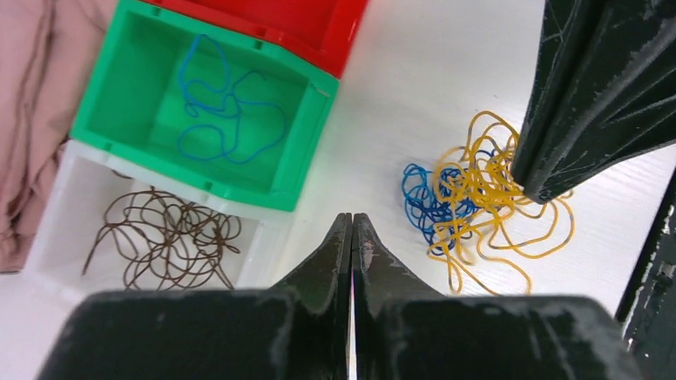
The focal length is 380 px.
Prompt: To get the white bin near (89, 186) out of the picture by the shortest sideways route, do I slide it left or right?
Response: Left

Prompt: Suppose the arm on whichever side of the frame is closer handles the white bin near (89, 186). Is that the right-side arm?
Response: No

